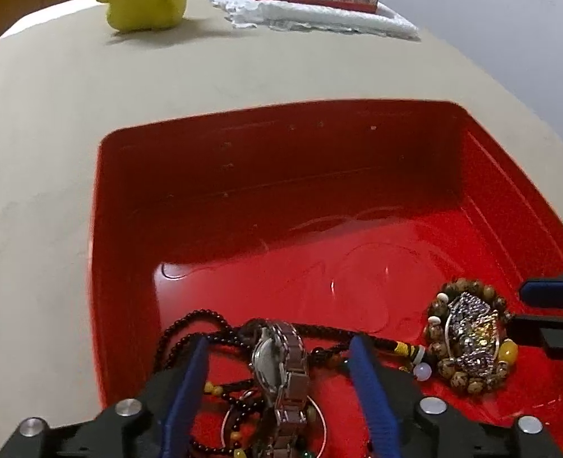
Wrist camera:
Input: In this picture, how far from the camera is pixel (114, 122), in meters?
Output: 0.279
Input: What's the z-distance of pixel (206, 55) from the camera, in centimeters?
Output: 38.2
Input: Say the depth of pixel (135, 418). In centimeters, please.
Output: 6.7
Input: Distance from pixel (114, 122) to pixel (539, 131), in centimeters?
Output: 55.2
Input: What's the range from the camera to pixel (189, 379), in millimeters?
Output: 88
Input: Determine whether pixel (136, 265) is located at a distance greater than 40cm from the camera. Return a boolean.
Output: False
